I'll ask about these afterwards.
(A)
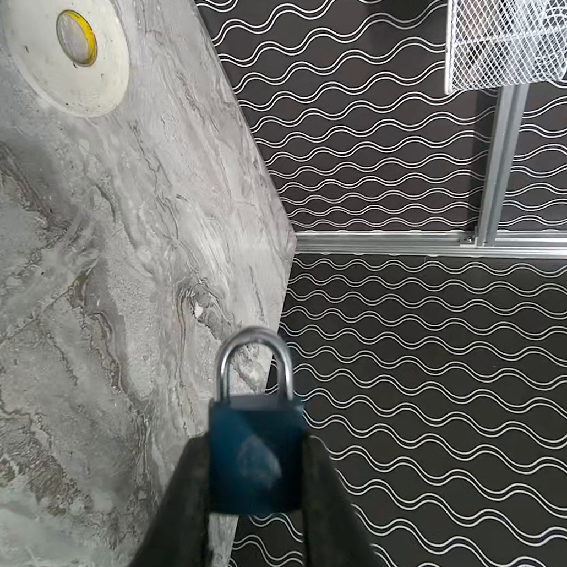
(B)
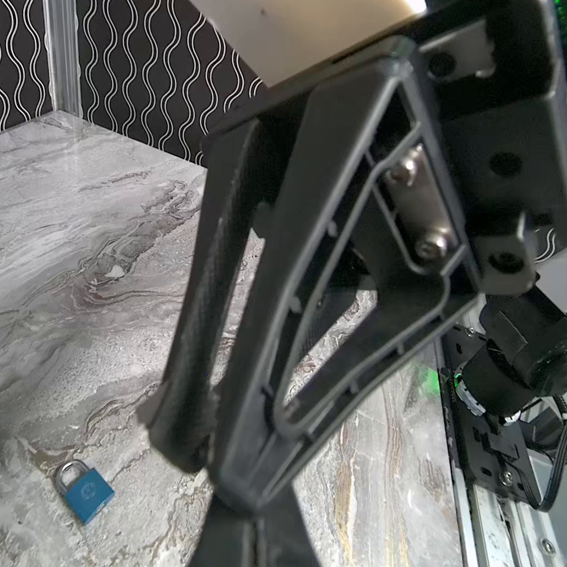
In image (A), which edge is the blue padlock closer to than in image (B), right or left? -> Right
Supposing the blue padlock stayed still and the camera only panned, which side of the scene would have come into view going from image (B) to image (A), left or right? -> Left
